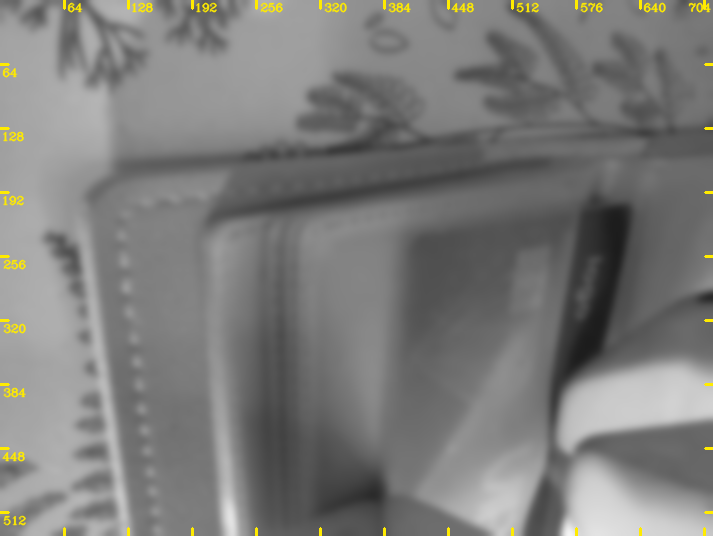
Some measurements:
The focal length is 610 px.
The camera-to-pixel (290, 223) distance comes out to 7.3 cm.
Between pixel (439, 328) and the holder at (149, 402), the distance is 4.1 cm.
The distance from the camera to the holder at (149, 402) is 7.2 cm.
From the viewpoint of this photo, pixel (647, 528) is 8.0 cm away.
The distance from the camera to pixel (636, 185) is 11.8 cm.
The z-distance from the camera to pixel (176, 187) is 6.8 cm.
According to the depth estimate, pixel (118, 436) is 7.1 cm from the camera.
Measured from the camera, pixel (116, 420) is 7.1 cm away.
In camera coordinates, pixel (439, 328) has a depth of 9.0 cm.
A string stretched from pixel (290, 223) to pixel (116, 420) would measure 3.1 cm.
